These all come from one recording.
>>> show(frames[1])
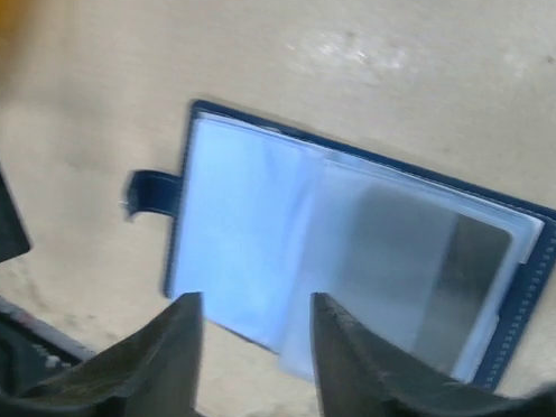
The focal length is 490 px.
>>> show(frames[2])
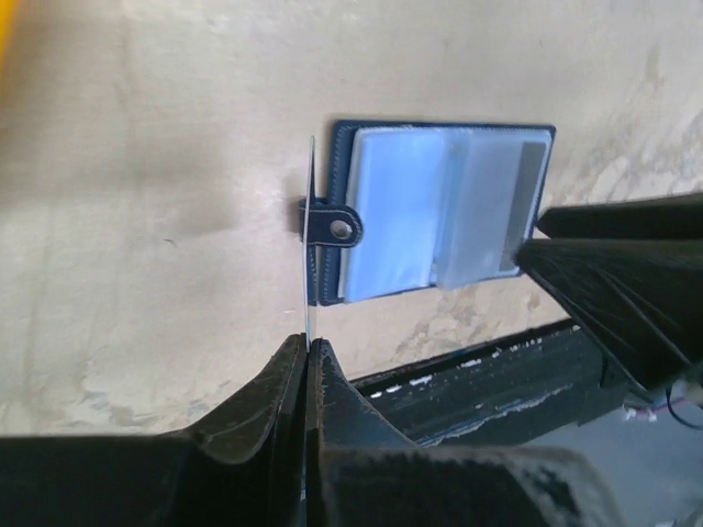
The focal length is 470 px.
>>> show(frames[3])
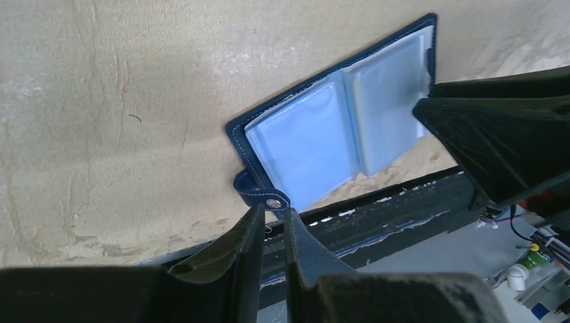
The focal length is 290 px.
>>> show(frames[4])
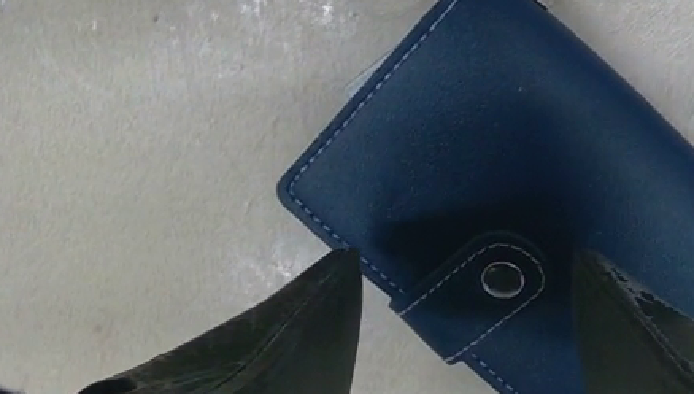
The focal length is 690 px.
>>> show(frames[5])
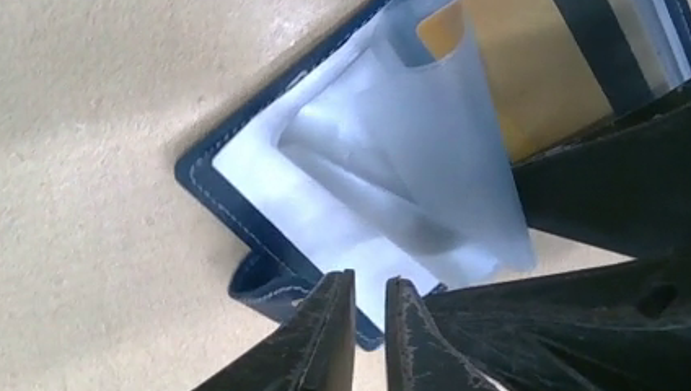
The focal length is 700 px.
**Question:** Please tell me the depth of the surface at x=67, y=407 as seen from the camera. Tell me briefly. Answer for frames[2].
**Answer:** Maybe 230 millimeters.

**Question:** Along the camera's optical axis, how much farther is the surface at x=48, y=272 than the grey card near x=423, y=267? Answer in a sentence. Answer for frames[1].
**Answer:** The surface at x=48, y=272 is farther by 124 millimeters.

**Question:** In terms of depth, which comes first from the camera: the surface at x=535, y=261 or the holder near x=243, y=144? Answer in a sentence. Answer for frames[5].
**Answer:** The holder near x=243, y=144 sits closer.

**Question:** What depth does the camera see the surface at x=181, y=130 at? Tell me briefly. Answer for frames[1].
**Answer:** Somewhere near 233 millimeters.

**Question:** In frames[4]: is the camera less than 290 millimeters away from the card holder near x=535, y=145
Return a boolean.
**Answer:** true

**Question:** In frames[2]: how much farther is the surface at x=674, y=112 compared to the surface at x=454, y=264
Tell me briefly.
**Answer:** About 57 millimeters further away.

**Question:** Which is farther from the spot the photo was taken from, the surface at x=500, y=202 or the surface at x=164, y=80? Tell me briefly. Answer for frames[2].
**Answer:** The surface at x=500, y=202, I'd say.

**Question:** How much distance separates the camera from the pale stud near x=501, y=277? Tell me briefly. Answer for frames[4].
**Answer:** Estimated at 154 millimeters.

